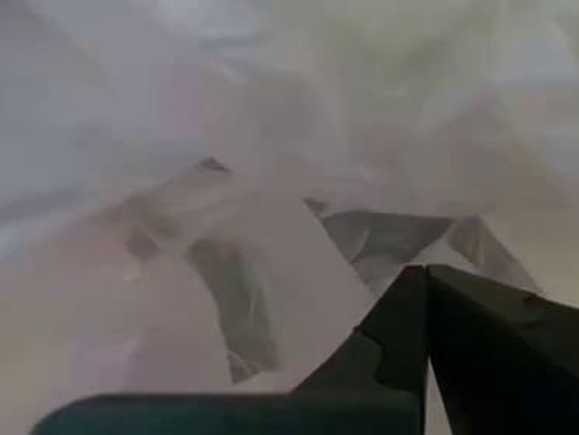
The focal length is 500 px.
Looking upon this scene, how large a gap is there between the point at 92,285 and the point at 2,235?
3.6cm

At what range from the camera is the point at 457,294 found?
81 millimetres

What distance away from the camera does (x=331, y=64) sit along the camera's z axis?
0.201m

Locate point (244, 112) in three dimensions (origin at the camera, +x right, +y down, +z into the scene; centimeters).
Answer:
(-1.7, -4.2, 20.4)

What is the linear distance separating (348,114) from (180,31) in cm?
7.2

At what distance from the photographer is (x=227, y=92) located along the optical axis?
20.3 centimetres

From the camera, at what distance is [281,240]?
0.213m

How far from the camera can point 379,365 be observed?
0.210ft

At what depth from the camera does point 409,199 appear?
0.210 metres

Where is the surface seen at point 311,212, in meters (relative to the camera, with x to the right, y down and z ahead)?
(0.010, -0.002, 0.212)

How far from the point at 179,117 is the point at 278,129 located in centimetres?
3.8

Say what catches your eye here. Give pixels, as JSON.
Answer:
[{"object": "crumpled film", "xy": [266, 272]}]

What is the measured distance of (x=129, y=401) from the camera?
0.133ft

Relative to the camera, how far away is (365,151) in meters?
0.206

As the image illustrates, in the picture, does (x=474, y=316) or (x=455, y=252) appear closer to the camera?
(x=474, y=316)

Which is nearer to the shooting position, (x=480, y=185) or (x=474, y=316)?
(x=474, y=316)

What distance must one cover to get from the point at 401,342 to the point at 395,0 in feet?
0.550

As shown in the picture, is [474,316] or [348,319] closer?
[474,316]
